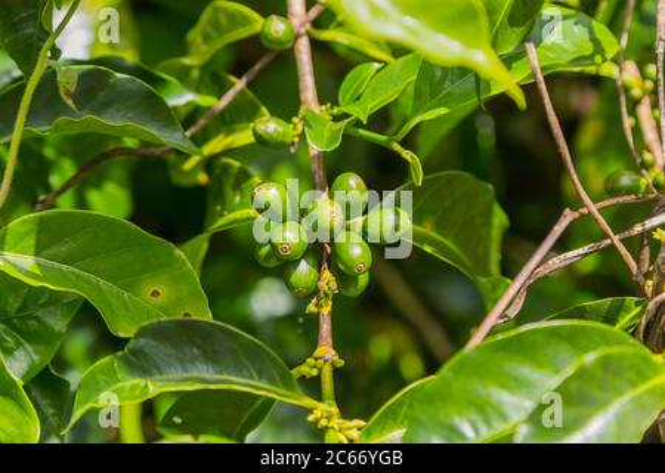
camera to the green coffee cherry at (386, 225) distance pls
approximately 56.0 centimeters
Estimate the distance that separates the cluster of coffee berries at (324, 226) and the brown twig at (188, 132).
approximately 10.8 centimeters
How far is the large glossy leaf at (515, 380) from me, looking through this camera?
approximately 49.3 centimeters
Guess how far the green leaf at (188, 367) is from the lens.
approximately 52.2 centimeters
